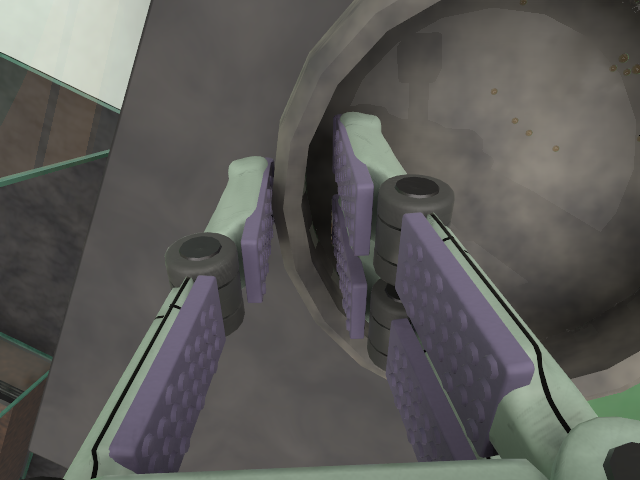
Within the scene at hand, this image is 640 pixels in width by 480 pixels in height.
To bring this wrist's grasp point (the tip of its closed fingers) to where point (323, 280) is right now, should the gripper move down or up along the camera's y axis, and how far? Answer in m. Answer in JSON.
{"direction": "down", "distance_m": 0.021}

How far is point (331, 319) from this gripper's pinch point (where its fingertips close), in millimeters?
34

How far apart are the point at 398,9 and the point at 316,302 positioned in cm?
7.9

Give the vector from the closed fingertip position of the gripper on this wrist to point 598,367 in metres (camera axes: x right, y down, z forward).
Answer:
(0.084, 0.045, 0.000)

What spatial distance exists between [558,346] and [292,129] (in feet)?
0.372

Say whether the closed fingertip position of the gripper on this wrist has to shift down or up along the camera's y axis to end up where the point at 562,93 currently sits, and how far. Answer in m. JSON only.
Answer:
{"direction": "up", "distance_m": 0.034}

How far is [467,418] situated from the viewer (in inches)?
2.55

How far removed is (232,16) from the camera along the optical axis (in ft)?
0.621

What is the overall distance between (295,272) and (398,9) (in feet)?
0.238

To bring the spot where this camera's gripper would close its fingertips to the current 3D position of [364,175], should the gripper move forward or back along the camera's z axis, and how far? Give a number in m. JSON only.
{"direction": "back", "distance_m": 0.033}

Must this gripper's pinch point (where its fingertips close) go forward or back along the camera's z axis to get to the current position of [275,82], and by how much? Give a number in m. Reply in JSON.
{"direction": "forward", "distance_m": 0.066}

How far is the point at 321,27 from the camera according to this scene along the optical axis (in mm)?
186

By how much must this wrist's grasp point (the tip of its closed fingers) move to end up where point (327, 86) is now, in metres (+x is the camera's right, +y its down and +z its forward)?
(0.006, -0.030, -0.016)

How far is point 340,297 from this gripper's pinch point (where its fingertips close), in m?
0.036

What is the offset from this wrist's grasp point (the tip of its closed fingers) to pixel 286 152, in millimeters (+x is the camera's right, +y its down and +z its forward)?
(-5, -14, -10)

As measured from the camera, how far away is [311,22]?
18.6 cm

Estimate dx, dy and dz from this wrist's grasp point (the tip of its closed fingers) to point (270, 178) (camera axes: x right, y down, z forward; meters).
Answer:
(-0.010, -0.009, 0.000)

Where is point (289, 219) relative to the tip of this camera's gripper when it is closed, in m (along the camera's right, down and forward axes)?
(-0.004, 0.003, -0.003)

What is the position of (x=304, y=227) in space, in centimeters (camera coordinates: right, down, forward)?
(-0.4, -0.4, 12.9)

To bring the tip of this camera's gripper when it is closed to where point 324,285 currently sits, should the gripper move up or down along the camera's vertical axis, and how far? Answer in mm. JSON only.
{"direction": "down", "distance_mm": 22}
